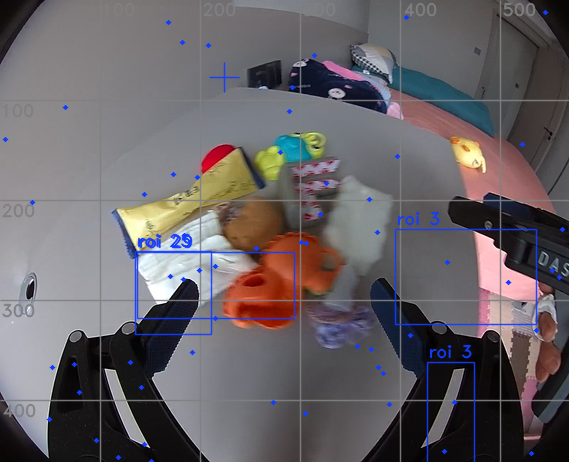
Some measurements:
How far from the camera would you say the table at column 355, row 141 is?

27.8 centimetres

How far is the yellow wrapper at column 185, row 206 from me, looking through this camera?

16.1 centimetres

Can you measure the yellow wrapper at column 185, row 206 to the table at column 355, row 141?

23.5 centimetres

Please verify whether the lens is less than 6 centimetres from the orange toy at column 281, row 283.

no

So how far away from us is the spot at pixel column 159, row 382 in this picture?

10.2 centimetres

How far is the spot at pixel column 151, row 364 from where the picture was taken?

5.5 centimetres

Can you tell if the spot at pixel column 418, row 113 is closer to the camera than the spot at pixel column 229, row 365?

no

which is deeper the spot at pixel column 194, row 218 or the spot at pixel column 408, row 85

the spot at pixel column 408, row 85

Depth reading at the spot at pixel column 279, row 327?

12.2 centimetres

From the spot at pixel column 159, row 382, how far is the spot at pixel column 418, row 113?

161.0 centimetres

